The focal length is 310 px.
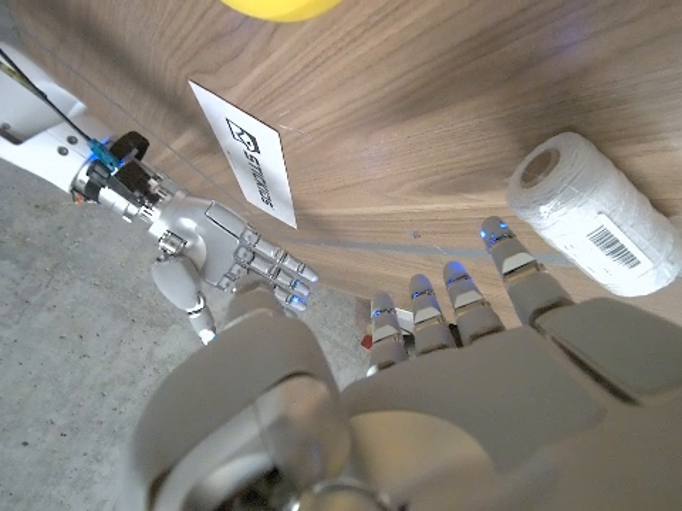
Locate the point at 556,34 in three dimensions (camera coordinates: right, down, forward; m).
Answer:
(0.100, -0.094, 0.142)

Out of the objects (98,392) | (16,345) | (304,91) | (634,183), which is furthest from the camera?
(98,392)

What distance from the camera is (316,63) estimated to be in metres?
0.238

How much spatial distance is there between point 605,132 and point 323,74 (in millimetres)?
186

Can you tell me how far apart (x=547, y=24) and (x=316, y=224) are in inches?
16.40

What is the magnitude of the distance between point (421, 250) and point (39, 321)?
2.576 ft

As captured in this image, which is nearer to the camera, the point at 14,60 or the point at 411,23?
the point at 411,23

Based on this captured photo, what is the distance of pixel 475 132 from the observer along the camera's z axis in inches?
8.25

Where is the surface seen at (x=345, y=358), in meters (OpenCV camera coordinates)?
(0.023, 0.353, 1.158)

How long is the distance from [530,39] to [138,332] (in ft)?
2.938

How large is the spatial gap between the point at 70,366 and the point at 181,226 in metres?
0.586

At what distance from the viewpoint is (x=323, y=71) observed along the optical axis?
0.240 metres

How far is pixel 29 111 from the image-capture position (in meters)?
0.306

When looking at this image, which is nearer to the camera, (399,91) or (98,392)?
(399,91)

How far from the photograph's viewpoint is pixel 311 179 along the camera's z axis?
0.399 m

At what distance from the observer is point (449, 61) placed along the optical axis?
0.181 meters

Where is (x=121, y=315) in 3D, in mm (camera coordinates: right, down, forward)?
(-503, 130, 768)

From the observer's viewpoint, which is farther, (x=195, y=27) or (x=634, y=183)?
(x=195, y=27)

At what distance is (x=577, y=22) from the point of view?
0.134m

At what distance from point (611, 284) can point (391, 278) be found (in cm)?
39.3

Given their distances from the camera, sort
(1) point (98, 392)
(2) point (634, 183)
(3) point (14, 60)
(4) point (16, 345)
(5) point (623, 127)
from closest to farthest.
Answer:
(5) point (623, 127) → (2) point (634, 183) → (3) point (14, 60) → (4) point (16, 345) → (1) point (98, 392)

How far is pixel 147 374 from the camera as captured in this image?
0.801 metres

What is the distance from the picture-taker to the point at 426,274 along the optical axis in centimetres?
46.3
